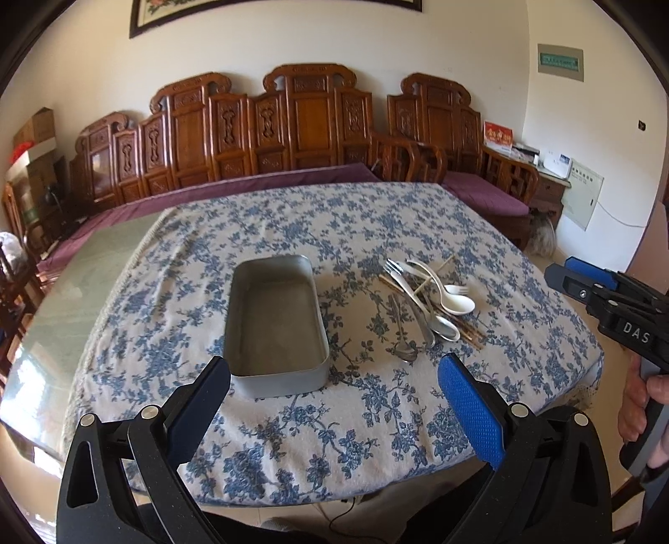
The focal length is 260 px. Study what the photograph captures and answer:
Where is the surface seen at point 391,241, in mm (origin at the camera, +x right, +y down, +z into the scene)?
(125, -95, 545)

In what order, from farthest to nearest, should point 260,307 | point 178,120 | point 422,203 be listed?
point 178,120, point 422,203, point 260,307

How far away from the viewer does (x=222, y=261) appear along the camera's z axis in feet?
1.60

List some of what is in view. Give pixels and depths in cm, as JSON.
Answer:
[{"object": "blue-flowered tablecloth", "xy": [376, 218], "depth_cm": 62.8}, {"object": "rectangular grey metal tin", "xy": [276, 322], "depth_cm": 37.1}]

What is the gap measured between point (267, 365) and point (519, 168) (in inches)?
63.69

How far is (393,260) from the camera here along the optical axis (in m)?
0.49

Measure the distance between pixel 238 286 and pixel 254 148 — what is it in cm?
117.1

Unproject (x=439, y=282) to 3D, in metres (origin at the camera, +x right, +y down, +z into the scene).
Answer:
(0.181, -0.004, 0.418)

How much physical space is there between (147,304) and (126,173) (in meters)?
1.39

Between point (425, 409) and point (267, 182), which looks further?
point (267, 182)

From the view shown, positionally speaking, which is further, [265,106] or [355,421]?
[265,106]

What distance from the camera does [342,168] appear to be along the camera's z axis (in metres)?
1.30

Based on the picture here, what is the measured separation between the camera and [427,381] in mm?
299

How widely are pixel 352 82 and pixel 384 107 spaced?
26.1cm

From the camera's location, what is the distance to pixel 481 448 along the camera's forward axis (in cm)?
6.7

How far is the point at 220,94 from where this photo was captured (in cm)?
103.9

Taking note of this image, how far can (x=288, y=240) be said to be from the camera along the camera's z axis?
546mm

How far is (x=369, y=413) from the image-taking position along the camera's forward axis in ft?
0.88
